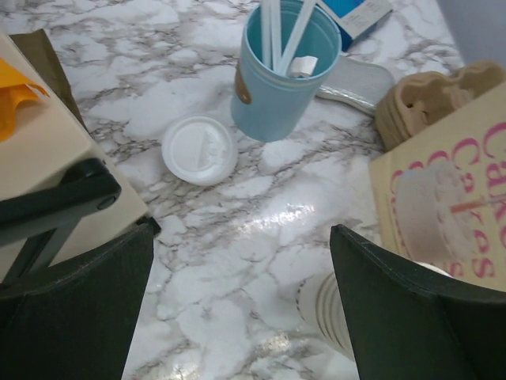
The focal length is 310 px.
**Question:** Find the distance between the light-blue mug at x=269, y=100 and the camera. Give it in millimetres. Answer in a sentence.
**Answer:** Measured from the camera, the light-blue mug at x=269, y=100 is 357 mm away.

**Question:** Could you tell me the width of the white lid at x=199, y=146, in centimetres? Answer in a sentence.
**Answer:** To fit around the white lid at x=199, y=146, the fingers should spread 9.5 cm.

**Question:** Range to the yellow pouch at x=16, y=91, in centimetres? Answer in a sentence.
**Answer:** Seen from the camera, the yellow pouch at x=16, y=91 lies at a depth of 16.4 cm.

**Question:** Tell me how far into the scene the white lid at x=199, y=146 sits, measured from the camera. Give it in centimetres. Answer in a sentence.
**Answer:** The camera is separated from the white lid at x=199, y=146 by 40.5 cm.

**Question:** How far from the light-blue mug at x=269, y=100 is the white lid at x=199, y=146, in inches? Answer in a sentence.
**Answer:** The distance of the white lid at x=199, y=146 from the light-blue mug at x=269, y=100 is about 4.4 in.

